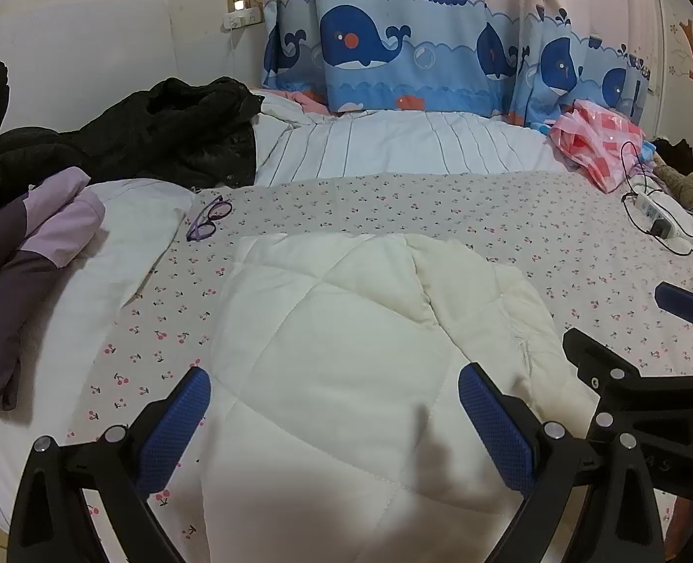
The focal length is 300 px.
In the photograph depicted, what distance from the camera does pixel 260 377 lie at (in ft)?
0.518

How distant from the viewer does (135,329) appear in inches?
12.20

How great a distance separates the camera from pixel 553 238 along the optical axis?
1.465ft

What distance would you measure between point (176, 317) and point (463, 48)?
3.677 ft

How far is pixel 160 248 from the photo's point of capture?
42.6cm

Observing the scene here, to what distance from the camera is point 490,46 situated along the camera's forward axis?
0.753 meters

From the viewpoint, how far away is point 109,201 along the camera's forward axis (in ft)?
1.287

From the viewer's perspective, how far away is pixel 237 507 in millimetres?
113

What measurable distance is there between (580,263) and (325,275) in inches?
17.21

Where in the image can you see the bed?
(556, 230)

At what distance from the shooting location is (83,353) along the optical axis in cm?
24.3

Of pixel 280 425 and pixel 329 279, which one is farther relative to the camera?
pixel 329 279

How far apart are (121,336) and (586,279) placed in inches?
25.69

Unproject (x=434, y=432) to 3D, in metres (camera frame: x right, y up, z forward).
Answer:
(0.044, -0.074, 0.133)

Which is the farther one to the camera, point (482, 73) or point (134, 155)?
point (482, 73)

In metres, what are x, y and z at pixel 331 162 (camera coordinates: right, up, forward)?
(-0.033, 0.277, 0.673)

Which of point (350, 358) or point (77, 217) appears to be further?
point (77, 217)

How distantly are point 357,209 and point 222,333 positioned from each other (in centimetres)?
40.4
